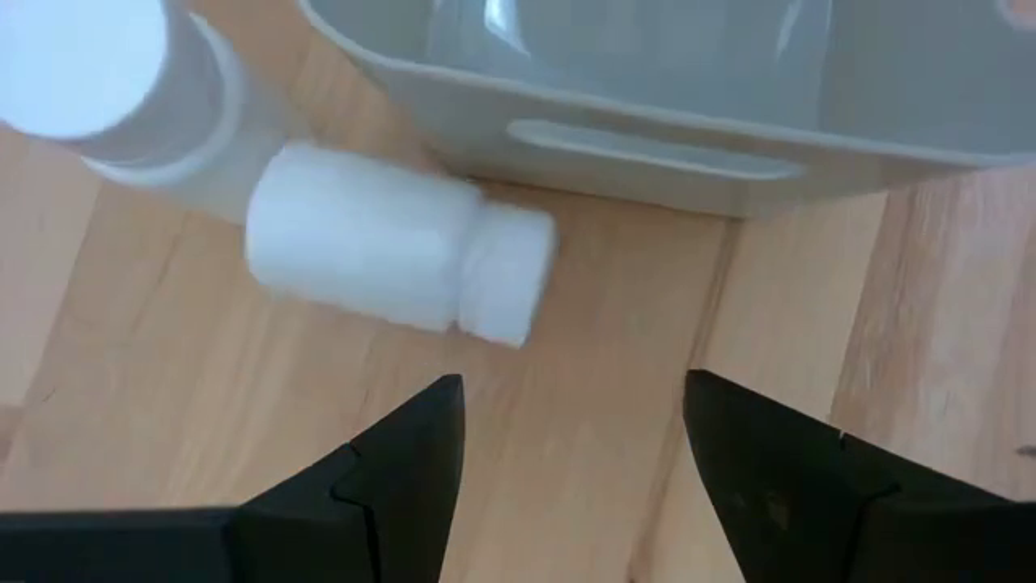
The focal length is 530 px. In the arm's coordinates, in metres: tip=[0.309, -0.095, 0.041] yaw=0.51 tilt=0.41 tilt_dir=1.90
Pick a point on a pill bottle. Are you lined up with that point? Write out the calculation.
Pill bottle: pixel (399, 264)
Going straight down, the gripper lands at: (543, 369)
Gap right in the picture ~ -0.037 m
Gap up in the picture ~ 0.028 m
Picture right, in the arm's axes = (cos(yaw), sin(yaw)) = (cos(0.51), sin(0.51)) = (0.873, 0.488)
Picture up, in the arm's axes = (-sin(yaw), cos(yaw)) = (-0.488, 0.873)
Move = gap right * picture right + gap up * picture up = -0.037 * (0.873, 0.488) + 0.028 * (-0.488, 0.873) = (-0.046, 0.006) m
Target = tip + move = (0.309, -0.095) + (-0.046, 0.006) = (0.263, -0.089) m
Distance to move = sqrt((-0.046)**2 + 0.006**2) = 0.046 m
Lined up (within 0.02 m)? 0.046 >= 0.02, so no
